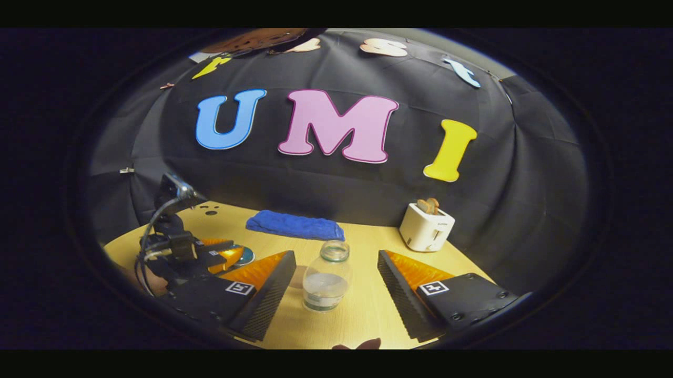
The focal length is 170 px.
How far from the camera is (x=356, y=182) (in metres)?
0.62

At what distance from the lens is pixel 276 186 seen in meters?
0.62

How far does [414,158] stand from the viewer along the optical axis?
58.9cm

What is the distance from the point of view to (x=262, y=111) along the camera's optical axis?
0.51 meters

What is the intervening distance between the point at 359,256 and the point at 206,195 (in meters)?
0.67

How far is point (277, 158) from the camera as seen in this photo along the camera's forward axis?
0.58 meters

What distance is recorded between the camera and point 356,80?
46.9cm

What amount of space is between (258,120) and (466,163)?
881mm

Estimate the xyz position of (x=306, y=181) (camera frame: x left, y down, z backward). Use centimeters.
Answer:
(11.7, -5.0, -61.6)

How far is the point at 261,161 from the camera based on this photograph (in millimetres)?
583

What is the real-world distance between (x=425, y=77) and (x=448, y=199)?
2.024 ft

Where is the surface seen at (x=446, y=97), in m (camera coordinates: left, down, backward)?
(-0.449, -0.448, -0.476)

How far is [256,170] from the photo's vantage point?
59.7cm

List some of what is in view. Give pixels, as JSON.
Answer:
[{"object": "water bottle", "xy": [325, 275]}]

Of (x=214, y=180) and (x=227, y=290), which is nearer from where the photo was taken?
(x=227, y=290)

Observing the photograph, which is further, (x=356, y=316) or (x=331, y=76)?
(x=331, y=76)

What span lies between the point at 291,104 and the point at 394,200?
58.0cm
